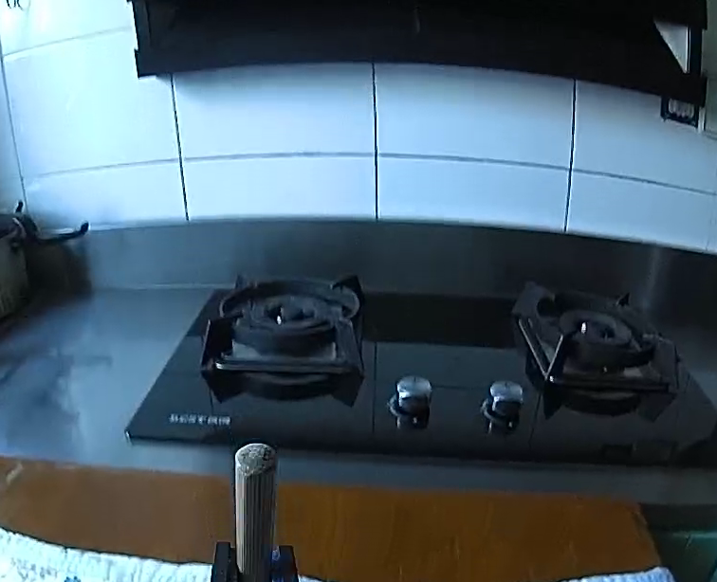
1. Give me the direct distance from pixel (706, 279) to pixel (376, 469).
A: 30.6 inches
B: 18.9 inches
A: 30.6 inches
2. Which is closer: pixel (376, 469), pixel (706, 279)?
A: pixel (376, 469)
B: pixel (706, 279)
A: pixel (376, 469)
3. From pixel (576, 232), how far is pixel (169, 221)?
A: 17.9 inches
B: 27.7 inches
B: 27.7 inches
